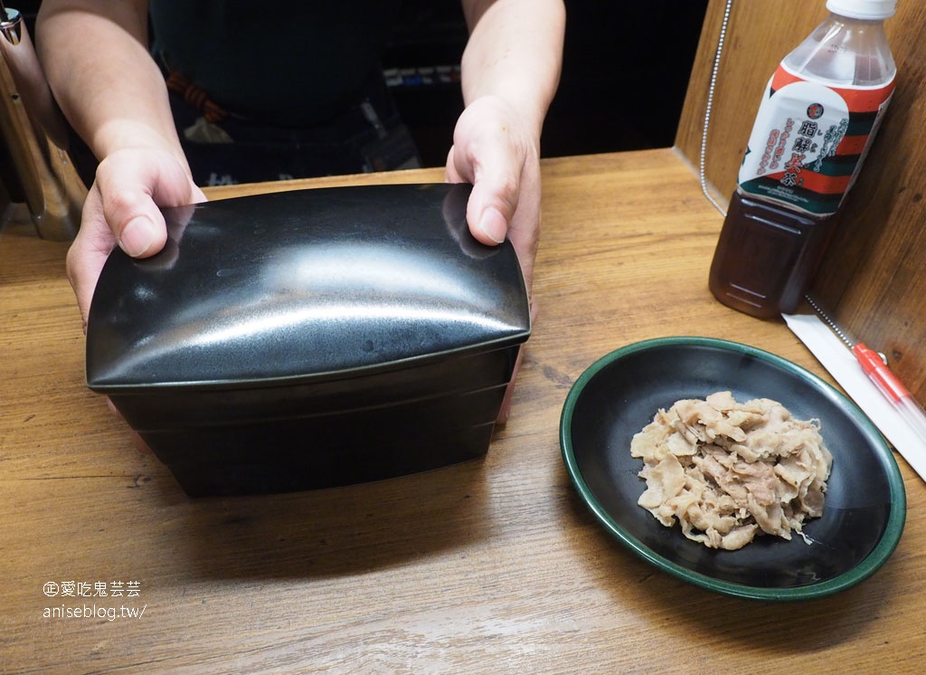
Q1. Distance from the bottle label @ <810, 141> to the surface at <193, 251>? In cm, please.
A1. The distance from the surface at <193, 251> to the bottle label @ <810, 141> is 33.3 cm.

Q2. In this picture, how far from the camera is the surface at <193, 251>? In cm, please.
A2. The surface at <193, 251> appears at a camera distance of 41.3 cm.

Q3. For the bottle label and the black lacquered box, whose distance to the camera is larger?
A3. Between the bottle label and the black lacquered box, the more distant from the lens is the bottle label.

